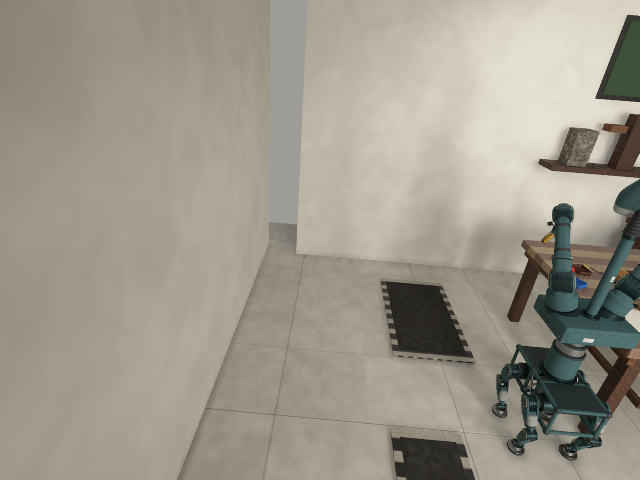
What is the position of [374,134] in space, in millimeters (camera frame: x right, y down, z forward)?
(531, -1028, 3539)

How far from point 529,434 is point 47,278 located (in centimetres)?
238.1

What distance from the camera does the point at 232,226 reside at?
103.06 inches

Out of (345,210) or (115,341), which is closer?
(115,341)

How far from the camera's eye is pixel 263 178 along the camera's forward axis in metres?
3.659

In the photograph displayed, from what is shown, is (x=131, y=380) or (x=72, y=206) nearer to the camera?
(x=72, y=206)

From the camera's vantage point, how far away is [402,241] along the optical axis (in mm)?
4045

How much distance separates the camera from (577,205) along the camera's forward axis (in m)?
3.753

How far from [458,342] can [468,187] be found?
1.611 meters

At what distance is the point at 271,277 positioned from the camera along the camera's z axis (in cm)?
371.2

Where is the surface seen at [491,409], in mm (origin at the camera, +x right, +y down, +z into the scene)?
(1164, 1150, 2464)

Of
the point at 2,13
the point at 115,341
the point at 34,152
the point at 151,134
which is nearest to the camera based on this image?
the point at 2,13

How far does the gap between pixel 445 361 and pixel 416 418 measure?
0.625m

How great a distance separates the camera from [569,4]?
298.8 centimetres

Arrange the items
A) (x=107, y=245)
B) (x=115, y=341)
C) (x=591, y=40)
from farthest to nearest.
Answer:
(x=591, y=40)
(x=115, y=341)
(x=107, y=245)

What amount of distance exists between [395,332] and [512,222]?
6.231 feet

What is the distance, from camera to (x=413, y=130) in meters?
3.503

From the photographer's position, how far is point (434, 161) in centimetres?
362.6

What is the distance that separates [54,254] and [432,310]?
304.8cm

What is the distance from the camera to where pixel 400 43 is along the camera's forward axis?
3.178 m

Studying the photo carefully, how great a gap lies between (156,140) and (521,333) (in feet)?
10.616

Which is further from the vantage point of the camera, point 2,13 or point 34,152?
point 34,152

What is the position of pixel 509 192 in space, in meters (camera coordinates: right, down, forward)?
(1.946, -0.488, 3.729)
